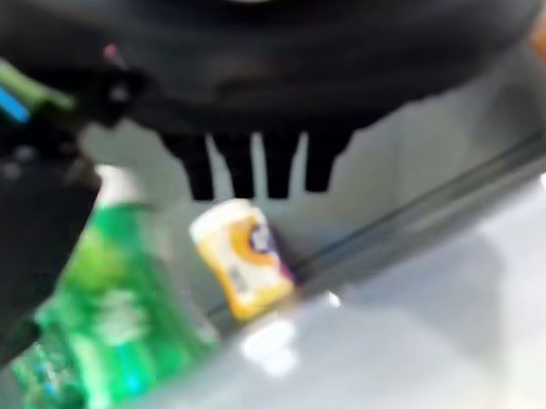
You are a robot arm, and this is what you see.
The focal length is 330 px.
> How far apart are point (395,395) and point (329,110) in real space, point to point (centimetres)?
6.6 centimeters.
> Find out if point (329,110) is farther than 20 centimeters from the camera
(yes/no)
No.
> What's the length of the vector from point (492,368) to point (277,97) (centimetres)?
7.5 centimeters.
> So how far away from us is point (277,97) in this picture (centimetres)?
6.2 centimeters.
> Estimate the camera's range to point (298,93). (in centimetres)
6.1 centimeters.
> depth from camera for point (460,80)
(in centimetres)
6.1 centimeters.
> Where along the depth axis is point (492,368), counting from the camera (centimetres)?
7.2 centimeters.
